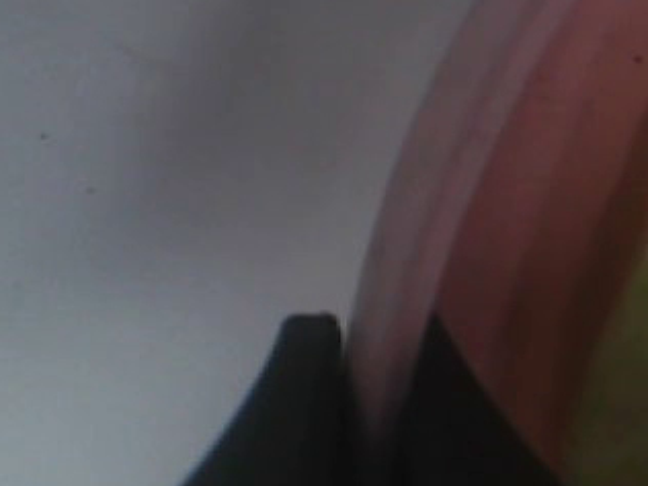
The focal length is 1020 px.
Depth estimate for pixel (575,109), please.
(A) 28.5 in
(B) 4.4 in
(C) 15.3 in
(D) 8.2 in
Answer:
B
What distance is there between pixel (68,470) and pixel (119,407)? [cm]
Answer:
1.5 cm
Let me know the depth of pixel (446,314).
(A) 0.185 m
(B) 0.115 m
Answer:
B
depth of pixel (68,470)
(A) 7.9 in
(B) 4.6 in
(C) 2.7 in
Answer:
A
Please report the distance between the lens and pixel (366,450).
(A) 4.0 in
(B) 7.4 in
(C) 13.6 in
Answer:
A
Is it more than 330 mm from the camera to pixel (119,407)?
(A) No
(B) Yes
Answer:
A
